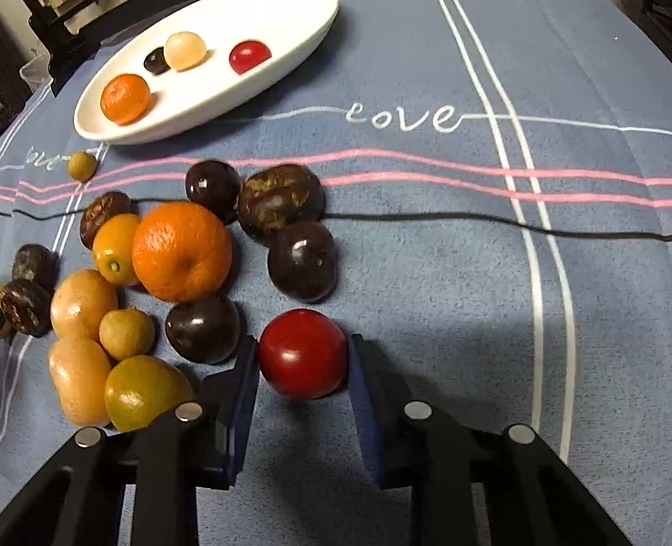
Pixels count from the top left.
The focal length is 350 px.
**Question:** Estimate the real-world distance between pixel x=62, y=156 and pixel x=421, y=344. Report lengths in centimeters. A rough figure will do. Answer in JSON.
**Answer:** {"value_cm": 37}

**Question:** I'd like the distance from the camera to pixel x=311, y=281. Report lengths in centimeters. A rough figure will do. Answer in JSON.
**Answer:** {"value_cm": 14}

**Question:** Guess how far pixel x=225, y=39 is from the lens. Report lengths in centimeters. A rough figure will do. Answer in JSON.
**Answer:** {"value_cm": 27}

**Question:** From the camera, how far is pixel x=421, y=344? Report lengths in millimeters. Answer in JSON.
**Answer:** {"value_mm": 130}

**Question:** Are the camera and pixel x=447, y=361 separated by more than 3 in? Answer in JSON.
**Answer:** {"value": true}

